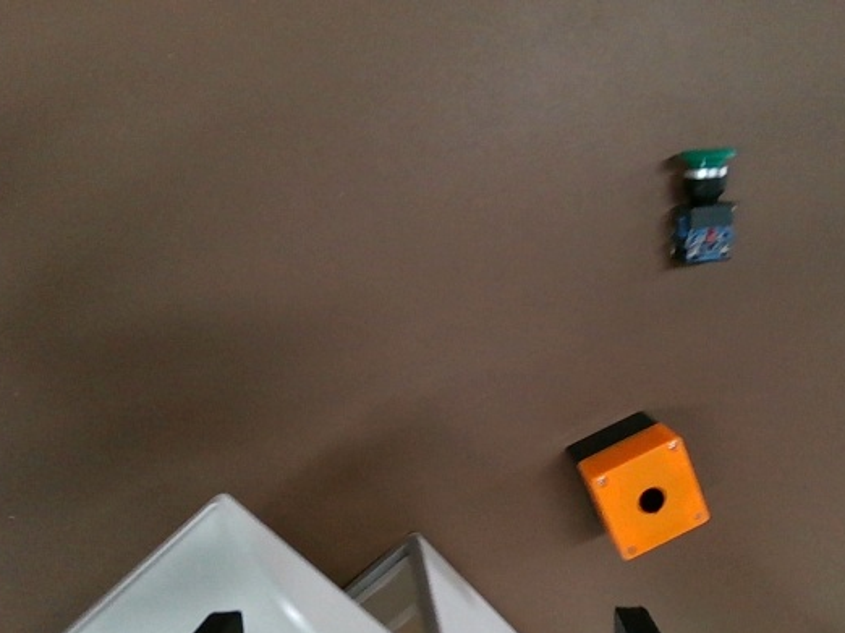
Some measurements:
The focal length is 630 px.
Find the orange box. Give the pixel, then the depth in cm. column 641, row 484, 45.7 centimetres
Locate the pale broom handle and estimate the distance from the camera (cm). This photo doesn't show any pale broom handle.
